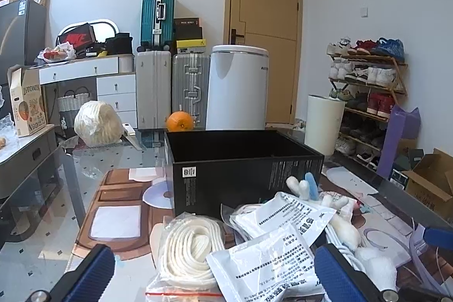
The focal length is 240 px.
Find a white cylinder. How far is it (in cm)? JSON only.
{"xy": [239, 69], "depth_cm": 47.0}
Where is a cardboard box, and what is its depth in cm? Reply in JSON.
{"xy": [25, 90], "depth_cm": 81.9}
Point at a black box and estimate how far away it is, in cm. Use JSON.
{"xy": [211, 167], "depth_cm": 23.0}
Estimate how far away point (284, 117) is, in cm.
277.7
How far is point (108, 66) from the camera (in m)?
1.683
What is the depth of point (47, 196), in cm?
29.0
